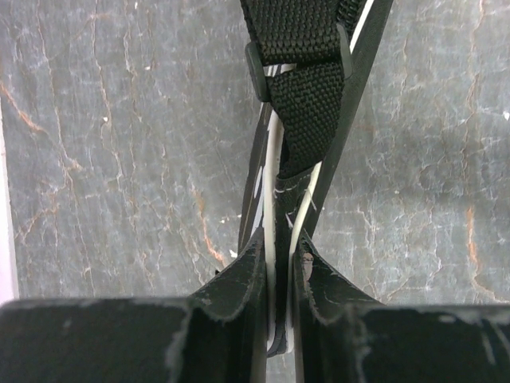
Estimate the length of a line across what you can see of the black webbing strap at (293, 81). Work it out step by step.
Actual size ~ 2.3 cm
Edge pixels: (267, 88), (343, 71)
Apparent size = sqrt((343 - 267)**2 + (88 - 71)**2) = 78 px
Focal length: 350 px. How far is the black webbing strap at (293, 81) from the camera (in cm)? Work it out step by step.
Depth = focal length * actual size / apparent size = 350 * 2.3 / 78 = 10.3 cm
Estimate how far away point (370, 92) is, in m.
0.302
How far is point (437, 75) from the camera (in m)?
0.284
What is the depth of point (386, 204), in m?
0.322
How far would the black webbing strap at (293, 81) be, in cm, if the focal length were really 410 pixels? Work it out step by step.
Depth = focal length * actual size / apparent size = 410 * 2.3 / 78 = 12.1 cm
